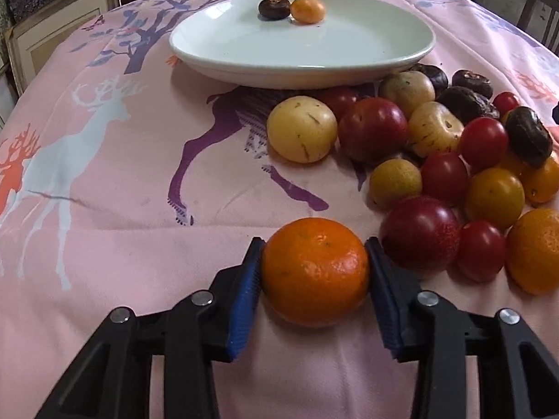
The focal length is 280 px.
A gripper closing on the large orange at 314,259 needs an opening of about 4 cm.
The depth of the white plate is 27 cm.
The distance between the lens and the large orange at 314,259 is 10 cm.
